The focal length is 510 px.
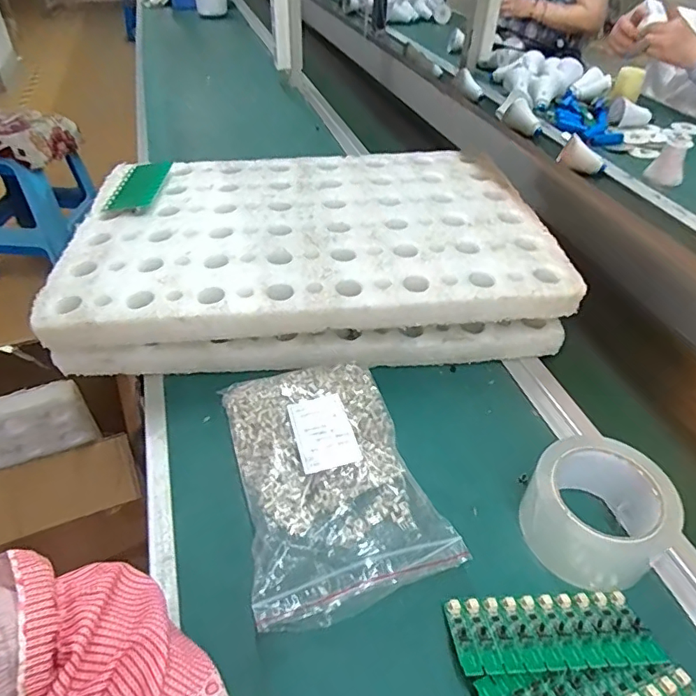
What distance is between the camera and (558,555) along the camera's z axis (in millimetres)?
402

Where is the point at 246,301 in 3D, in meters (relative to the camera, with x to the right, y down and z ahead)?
(-0.101, -0.046, 0.509)

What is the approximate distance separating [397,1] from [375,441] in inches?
81.32

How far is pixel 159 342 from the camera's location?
518 mm

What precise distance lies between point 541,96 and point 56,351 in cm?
121.7

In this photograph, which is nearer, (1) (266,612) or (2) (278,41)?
(1) (266,612)

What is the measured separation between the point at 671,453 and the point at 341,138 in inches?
41.98

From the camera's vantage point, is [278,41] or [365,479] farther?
[278,41]

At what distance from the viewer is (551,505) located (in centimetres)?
40.1

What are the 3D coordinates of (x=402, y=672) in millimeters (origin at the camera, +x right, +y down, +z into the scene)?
(37, 223, 352)

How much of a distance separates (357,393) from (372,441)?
2.06 inches

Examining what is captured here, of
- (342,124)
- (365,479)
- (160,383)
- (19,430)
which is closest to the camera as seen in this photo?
(365,479)

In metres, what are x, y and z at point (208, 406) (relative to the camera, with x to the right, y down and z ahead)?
(-0.141, 0.059, 0.517)

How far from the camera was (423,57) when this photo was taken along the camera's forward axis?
144.1 cm

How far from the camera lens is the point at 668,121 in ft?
3.924

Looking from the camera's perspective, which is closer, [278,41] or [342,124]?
[278,41]

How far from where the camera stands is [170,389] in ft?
1.772

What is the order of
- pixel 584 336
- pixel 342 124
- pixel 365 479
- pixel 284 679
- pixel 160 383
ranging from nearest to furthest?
pixel 284 679 → pixel 365 479 → pixel 160 383 → pixel 584 336 → pixel 342 124

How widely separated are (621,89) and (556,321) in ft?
2.958

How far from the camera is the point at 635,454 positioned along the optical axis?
411 mm

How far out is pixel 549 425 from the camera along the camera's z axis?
0.532 meters

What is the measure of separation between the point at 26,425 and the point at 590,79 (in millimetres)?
1432

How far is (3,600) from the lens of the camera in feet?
0.925
